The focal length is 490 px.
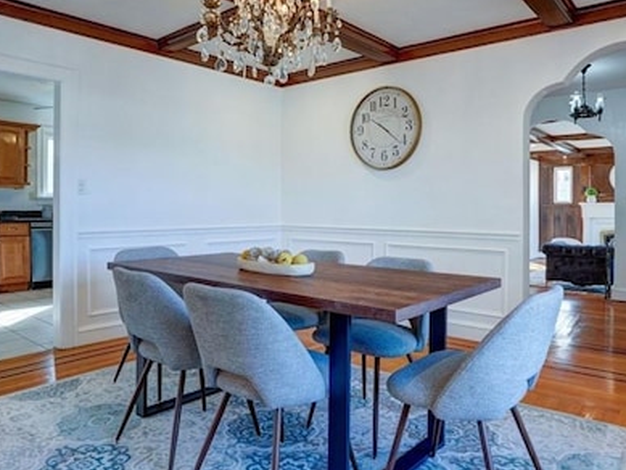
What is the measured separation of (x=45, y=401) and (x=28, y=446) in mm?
549

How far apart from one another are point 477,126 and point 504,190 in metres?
0.58

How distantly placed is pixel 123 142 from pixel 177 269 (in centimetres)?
199

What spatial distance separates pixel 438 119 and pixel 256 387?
10.1 ft

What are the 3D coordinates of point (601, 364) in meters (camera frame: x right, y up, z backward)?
(2.00, -0.90, -3.34)

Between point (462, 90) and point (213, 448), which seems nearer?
point (213, 448)

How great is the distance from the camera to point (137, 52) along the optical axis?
413 centimetres

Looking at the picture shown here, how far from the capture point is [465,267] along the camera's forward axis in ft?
13.1

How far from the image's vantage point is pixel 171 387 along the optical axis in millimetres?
3109

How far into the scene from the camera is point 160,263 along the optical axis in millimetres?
2863

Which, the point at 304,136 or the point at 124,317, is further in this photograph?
the point at 304,136

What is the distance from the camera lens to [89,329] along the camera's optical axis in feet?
13.2

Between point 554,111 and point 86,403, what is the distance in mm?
5827

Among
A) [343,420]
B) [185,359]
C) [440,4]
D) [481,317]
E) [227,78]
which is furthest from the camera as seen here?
[227,78]

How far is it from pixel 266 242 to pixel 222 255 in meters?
1.96

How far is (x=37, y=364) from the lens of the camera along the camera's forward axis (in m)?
3.54

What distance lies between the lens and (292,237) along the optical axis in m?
5.33

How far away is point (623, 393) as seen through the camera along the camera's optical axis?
2.82 metres

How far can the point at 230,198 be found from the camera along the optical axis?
16.1ft

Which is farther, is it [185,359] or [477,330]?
[477,330]

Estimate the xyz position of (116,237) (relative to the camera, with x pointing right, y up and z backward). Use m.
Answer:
(-1.56, -0.01, -4.11)

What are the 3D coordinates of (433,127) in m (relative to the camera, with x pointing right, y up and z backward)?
(1.04, 0.92, -4.14)

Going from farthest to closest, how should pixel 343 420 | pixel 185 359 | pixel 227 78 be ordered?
1. pixel 227 78
2. pixel 185 359
3. pixel 343 420
